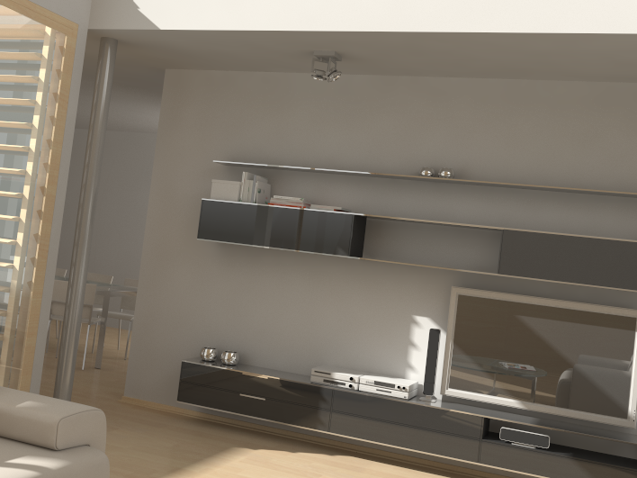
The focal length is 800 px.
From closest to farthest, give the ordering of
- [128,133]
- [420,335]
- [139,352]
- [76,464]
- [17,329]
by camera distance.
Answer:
[76,464], [17,329], [420,335], [139,352], [128,133]

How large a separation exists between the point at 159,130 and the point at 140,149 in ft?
15.3

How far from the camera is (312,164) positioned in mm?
5951

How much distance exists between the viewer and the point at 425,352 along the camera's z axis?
18.3 ft

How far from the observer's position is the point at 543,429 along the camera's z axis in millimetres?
5294

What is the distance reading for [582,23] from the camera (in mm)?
4271

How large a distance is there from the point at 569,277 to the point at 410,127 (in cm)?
154

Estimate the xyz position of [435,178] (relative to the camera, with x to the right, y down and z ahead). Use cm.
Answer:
(80, -41, 542)

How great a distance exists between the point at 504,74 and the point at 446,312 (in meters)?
1.67

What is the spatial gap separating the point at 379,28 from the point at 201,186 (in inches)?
87.0

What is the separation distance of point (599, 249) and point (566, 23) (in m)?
1.44

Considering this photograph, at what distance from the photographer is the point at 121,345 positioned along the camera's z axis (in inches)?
370

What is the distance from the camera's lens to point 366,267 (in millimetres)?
5767

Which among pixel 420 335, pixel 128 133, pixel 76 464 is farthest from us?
pixel 128 133

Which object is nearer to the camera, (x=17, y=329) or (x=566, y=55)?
(x=566, y=55)

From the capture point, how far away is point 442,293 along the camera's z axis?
5.57 m

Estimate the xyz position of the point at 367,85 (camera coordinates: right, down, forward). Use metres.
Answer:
(0.36, -1.13, 5.83)

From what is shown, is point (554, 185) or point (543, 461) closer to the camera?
point (543, 461)

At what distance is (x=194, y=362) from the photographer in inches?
231

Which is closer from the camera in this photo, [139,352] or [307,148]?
[307,148]

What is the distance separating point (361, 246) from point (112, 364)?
3545mm

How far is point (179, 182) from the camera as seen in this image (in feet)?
20.8

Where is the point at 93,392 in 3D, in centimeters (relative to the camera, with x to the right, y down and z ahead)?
(-186, 126, 662)
